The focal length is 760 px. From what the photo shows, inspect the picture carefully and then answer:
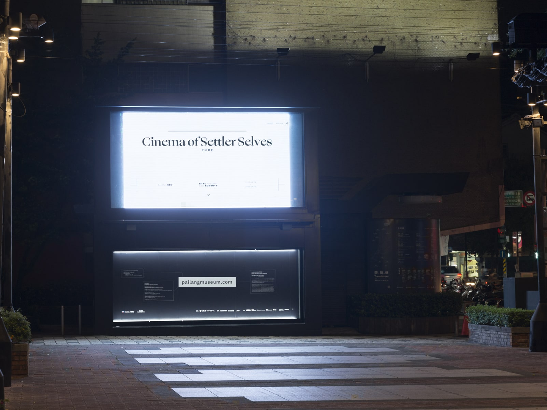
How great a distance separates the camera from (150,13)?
28396 mm

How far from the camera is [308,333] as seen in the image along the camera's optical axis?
22.4m

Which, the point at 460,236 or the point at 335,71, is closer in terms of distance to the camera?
the point at 335,71

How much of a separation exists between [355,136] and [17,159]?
37.4ft

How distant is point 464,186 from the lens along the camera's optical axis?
24708mm

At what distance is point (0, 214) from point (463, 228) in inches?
744

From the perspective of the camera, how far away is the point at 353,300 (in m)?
23.1

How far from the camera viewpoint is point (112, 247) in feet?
71.4

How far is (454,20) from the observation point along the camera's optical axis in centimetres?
2804

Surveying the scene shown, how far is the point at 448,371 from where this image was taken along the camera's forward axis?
567 inches

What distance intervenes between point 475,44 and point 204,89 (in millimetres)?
10057

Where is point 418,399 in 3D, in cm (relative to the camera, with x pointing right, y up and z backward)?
(213, -284, -1118)

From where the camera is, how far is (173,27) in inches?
1114

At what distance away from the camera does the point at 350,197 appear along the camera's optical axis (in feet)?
80.2

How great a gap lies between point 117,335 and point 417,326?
8.79 meters

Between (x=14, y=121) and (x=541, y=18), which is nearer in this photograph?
(x=541, y=18)

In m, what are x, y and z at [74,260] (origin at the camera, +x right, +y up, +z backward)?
(-7.79, -2.17, -29.85)

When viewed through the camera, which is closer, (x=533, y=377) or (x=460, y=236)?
(x=533, y=377)

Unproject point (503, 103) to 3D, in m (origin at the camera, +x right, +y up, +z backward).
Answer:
(18.17, 8.05, -60.39)

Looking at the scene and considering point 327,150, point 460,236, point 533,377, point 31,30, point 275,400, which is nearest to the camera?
point 275,400

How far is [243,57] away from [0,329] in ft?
54.1

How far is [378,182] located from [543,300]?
6.75m

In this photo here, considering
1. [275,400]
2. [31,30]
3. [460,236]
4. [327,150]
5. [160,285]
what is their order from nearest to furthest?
[275,400] < [31,30] < [160,285] < [327,150] < [460,236]
